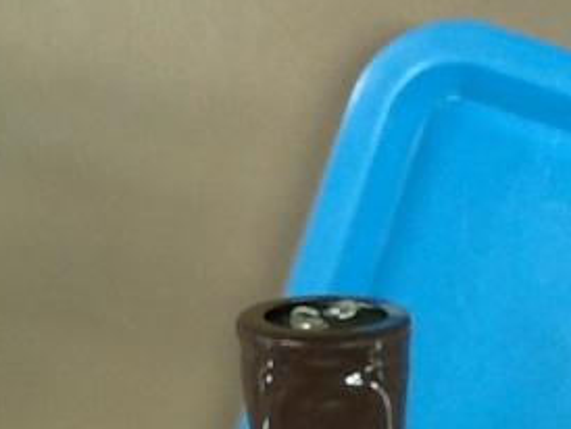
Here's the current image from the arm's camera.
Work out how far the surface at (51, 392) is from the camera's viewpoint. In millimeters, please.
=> 341
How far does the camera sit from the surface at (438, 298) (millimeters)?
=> 297
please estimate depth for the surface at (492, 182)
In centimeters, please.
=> 29.0
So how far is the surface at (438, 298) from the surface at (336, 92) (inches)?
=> 3.4
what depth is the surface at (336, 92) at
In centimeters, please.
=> 30.3
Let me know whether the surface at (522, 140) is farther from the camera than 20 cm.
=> Yes.
